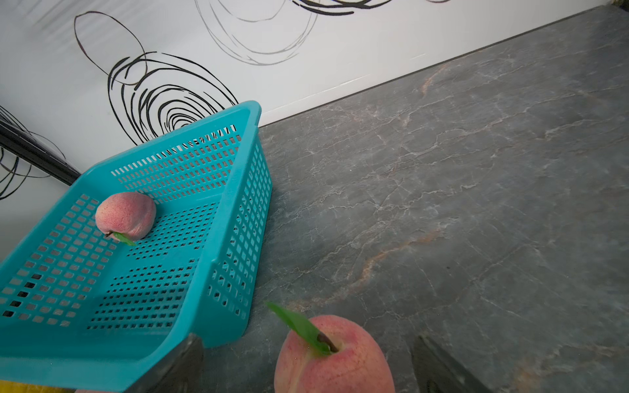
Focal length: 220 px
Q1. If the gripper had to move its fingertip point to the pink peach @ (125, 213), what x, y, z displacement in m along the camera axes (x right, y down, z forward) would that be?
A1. (-0.277, -0.025, 0.238)

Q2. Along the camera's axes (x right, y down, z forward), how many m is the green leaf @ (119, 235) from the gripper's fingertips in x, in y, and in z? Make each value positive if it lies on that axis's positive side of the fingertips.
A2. (-0.288, 0.006, 0.240)

